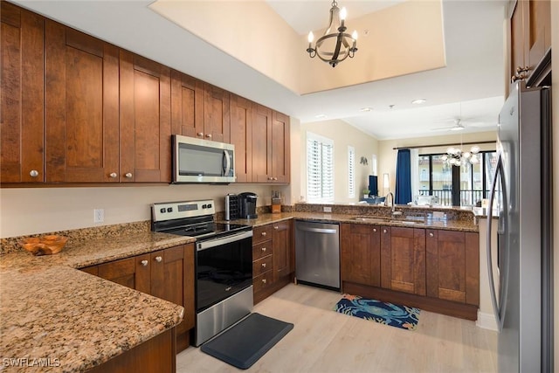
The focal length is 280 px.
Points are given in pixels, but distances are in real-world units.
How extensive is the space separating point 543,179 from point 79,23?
2.53m

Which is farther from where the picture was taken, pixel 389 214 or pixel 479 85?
pixel 389 214

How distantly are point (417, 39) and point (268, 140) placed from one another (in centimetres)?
199

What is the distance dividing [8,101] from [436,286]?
3.68 meters

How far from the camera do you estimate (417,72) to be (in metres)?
2.51

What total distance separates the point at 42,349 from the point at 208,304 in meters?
1.79

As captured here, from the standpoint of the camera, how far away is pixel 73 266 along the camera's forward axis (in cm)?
154

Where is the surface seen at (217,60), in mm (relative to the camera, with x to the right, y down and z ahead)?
(-512, -1030, 2289)

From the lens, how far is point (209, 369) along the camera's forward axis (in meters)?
2.04

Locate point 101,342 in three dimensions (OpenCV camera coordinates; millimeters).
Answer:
(-479, 422, 753)

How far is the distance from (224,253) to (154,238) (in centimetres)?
62

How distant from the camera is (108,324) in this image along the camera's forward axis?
2.80 ft

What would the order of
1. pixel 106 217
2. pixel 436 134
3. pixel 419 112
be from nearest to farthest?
1. pixel 106 217
2. pixel 419 112
3. pixel 436 134

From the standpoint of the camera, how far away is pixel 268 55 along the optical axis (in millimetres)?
2621

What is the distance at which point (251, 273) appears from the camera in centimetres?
292

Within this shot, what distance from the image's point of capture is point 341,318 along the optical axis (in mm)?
2787

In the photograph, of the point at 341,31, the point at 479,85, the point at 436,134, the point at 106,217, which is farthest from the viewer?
the point at 436,134

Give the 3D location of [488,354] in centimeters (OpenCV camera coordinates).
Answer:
(165, 132, 220)

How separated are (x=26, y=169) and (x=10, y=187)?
0.16m

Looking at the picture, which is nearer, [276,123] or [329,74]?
[329,74]

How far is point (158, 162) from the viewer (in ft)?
7.70

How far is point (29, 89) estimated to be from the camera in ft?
5.35

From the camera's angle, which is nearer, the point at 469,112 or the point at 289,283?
the point at 289,283
